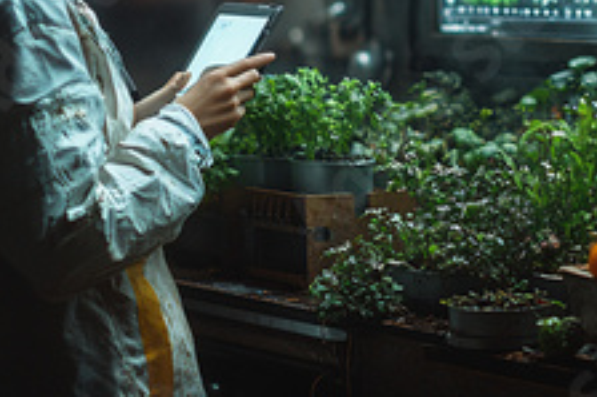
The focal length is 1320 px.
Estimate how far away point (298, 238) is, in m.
3.62
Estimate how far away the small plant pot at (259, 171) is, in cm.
377.0
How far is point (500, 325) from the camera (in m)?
2.92
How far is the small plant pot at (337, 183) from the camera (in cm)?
365.6
